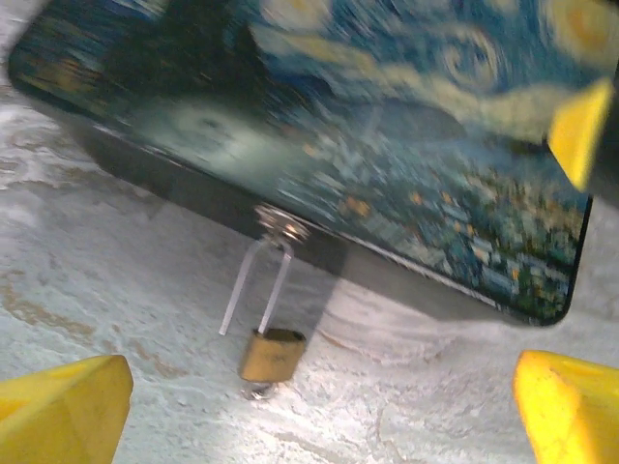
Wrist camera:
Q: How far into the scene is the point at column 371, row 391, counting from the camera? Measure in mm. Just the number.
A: 217
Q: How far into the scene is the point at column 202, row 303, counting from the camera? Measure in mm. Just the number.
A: 213
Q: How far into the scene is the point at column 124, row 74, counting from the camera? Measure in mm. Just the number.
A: 146
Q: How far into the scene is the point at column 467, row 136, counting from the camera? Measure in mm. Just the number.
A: 164
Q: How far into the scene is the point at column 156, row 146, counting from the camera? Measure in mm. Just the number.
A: 141
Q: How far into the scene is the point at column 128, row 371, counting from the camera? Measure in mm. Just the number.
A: 95
